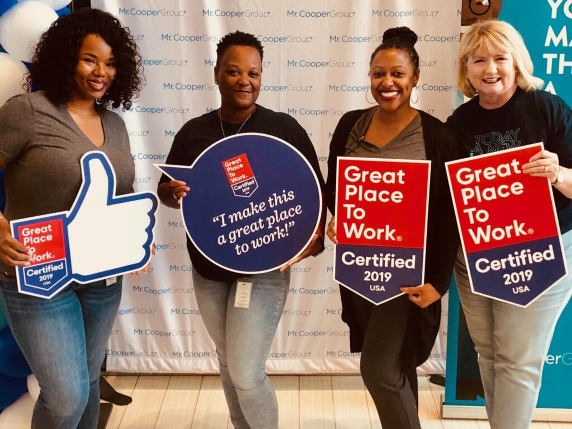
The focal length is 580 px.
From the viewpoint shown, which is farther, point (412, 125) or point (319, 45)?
point (319, 45)

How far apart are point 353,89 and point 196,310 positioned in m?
1.32

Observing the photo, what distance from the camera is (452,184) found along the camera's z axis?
5.75 ft

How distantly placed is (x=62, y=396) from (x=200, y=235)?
652 millimetres

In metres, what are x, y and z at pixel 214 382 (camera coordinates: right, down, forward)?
(-0.36, 0.85, 2.95)

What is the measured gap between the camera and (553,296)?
189 cm

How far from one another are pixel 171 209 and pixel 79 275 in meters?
0.99

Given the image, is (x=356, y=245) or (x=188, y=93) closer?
(x=356, y=245)

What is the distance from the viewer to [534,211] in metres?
1.79

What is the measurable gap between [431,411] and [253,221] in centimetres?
141

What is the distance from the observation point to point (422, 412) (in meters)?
2.68

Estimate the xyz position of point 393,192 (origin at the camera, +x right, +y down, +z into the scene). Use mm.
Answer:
(331, -69, 1786)

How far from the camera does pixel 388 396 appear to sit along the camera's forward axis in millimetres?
1902

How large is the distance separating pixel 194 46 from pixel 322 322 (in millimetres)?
1457

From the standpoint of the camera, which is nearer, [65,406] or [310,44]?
[65,406]

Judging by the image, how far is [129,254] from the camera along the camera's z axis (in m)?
1.91

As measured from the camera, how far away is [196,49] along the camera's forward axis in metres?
2.61

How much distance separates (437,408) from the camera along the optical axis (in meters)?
2.70

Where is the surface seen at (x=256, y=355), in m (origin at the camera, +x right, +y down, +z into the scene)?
(-0.10, 0.48, 1.95)

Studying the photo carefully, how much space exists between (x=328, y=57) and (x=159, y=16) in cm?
77

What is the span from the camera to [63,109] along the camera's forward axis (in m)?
1.74
